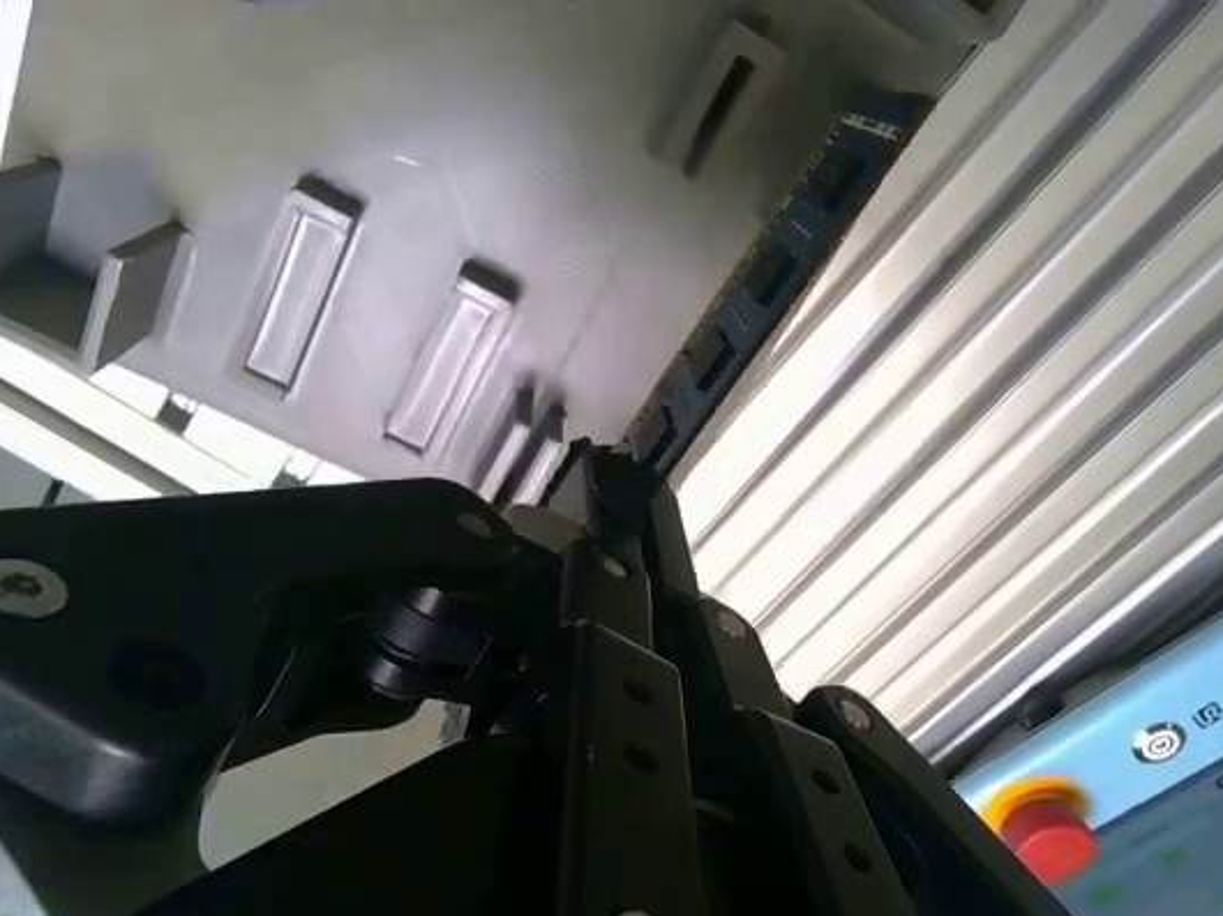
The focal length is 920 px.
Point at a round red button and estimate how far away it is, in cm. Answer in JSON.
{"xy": [1044, 831], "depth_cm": 30.6}
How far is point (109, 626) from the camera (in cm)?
7.3
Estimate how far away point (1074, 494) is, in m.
0.298
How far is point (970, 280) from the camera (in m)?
0.263
